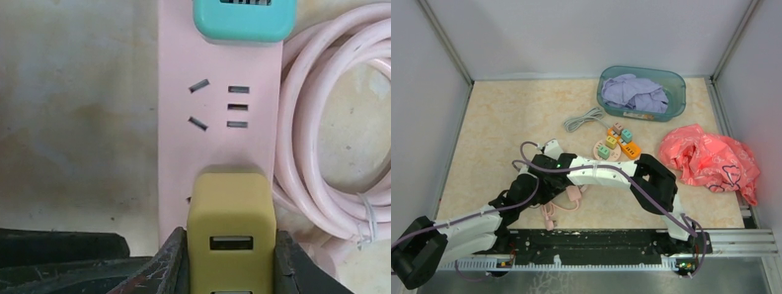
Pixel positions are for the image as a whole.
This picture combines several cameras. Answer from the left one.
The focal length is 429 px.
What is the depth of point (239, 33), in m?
0.108
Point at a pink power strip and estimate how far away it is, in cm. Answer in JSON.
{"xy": [221, 105], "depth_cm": 15.4}
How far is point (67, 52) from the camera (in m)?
0.166
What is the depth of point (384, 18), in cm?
18.1
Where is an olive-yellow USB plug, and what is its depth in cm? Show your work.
Location: (229, 209)
Edges: (187, 249), (274, 249)
Size in pixels = 274 - 187 = 87 px
Real size ≈ 2.5 cm
Depth = focal length * real size / size in pixels = 429 * 2.5 / 87 = 12.3 cm
